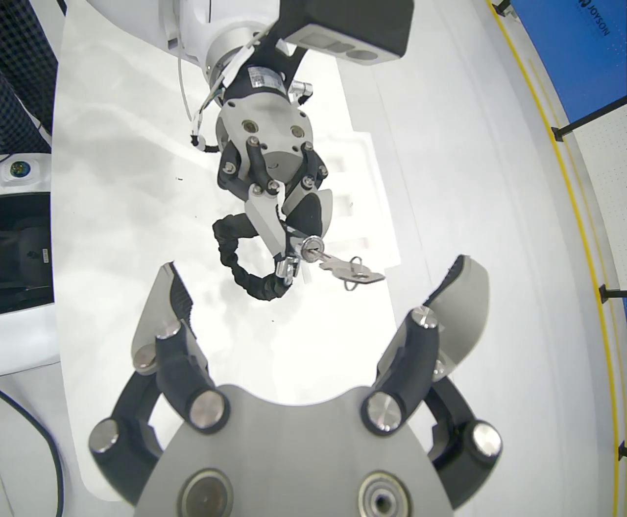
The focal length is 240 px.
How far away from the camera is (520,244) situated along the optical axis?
156.3 centimetres

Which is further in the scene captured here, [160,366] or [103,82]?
[103,82]

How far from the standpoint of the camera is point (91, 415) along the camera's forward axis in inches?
13.23

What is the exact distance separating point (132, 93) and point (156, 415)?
1.895 feet

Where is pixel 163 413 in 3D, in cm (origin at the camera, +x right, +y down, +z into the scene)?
(-22.5, 26.6, 36.5)

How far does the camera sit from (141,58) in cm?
44.1

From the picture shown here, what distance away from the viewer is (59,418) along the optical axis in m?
0.658

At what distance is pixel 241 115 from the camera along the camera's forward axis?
17.4cm

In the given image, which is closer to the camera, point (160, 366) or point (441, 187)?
point (160, 366)

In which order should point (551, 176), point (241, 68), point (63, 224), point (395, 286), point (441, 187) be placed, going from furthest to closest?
point (551, 176) > point (441, 187) > point (395, 286) > point (63, 224) > point (241, 68)

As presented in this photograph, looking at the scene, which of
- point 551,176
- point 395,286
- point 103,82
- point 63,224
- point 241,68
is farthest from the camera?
point 551,176

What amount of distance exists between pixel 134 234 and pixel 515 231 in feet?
7.049

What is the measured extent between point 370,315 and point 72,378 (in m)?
0.525

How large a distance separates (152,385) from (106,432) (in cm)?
1.7

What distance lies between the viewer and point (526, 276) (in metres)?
1.529

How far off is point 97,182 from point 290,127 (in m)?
0.398

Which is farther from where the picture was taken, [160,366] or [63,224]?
[63,224]

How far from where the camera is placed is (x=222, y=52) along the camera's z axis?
7.43 inches

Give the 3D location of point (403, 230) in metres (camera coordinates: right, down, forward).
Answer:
(0.557, -0.101, 1.297)

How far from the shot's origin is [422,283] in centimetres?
127.2

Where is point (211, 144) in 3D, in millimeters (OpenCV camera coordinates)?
(-180, -206, 458)

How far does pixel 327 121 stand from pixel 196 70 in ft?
0.966

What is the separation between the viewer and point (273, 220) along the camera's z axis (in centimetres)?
16.8
